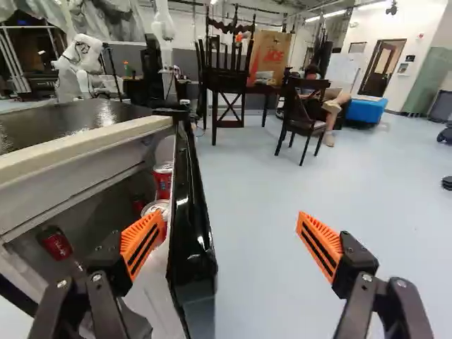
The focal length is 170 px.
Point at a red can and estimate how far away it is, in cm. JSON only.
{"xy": [52, 239], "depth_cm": 46.4}
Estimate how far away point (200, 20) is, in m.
5.899
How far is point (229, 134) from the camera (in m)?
2.768
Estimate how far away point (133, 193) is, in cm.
66.4
